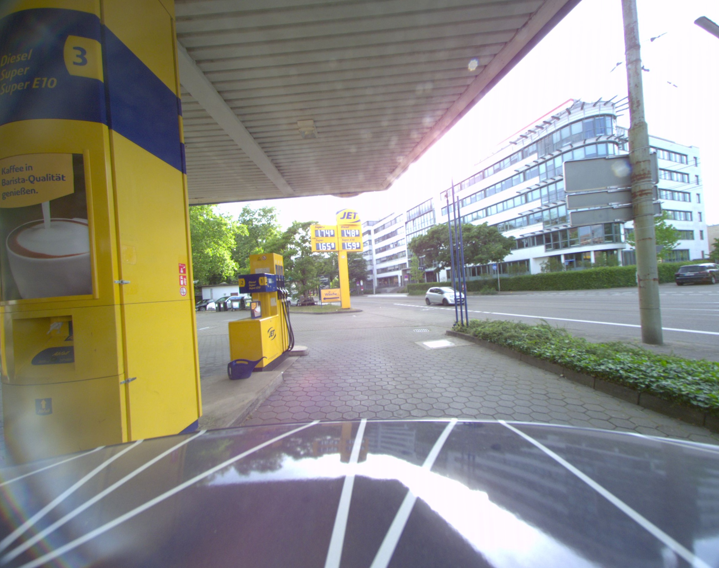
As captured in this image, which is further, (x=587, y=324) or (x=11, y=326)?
(x=587, y=324)

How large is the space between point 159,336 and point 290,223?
26050mm

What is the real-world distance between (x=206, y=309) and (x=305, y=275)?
13994mm

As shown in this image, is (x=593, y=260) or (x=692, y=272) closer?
(x=692, y=272)

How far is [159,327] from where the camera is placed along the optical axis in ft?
7.90

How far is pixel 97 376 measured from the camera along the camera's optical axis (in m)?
1.85

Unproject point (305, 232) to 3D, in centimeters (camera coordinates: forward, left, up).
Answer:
(2724, 541, 521)

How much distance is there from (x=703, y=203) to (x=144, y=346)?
247ft

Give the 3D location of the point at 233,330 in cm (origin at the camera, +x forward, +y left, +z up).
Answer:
(484, 225, -83)

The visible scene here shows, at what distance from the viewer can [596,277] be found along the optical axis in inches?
932

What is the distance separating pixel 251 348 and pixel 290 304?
25.5 metres

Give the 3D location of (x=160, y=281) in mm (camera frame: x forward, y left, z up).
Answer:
(2465, 1803, 25)

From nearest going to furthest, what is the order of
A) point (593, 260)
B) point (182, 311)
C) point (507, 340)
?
1. point (182, 311)
2. point (507, 340)
3. point (593, 260)

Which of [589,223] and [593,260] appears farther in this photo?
[593,260]

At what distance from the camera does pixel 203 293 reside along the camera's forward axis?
3571 cm

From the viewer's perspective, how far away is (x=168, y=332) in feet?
8.22

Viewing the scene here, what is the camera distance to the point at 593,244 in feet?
100.0

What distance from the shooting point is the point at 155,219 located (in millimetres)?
2451

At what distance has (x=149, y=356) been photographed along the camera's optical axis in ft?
7.49

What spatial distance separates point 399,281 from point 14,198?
230 ft

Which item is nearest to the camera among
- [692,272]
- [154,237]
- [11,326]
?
[11,326]

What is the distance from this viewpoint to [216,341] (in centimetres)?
1057

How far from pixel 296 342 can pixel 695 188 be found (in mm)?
70138
